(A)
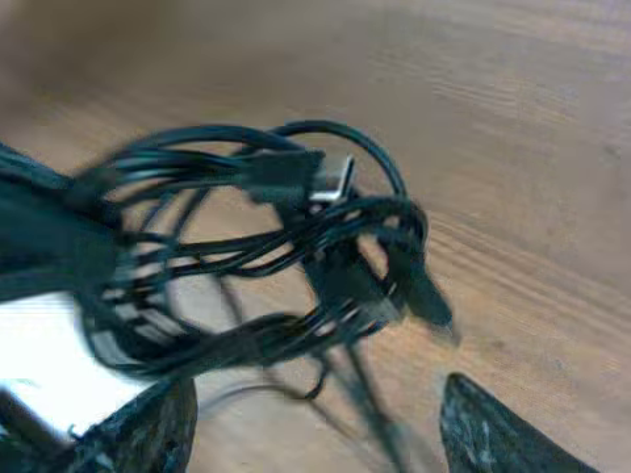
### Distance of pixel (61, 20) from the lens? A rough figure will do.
around 681mm

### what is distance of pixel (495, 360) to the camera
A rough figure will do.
around 331mm

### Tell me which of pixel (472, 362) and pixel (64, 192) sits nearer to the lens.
pixel (64, 192)

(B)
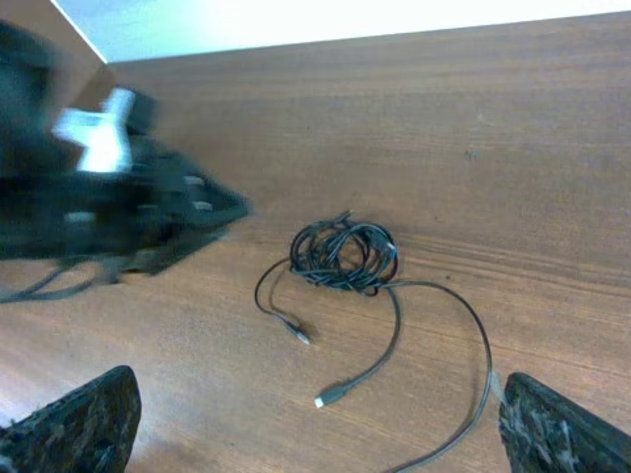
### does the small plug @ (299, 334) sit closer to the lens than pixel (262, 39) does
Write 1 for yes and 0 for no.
1

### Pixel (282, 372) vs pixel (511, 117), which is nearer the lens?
pixel (282, 372)

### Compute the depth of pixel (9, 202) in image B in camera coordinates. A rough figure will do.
around 213mm

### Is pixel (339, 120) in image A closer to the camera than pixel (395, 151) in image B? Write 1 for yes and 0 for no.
1

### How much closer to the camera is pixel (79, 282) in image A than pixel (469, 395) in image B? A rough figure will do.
260mm

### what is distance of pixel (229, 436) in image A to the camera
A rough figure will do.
around 358mm

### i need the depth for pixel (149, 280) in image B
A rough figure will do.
around 585mm

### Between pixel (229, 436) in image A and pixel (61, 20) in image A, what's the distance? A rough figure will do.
around 693mm

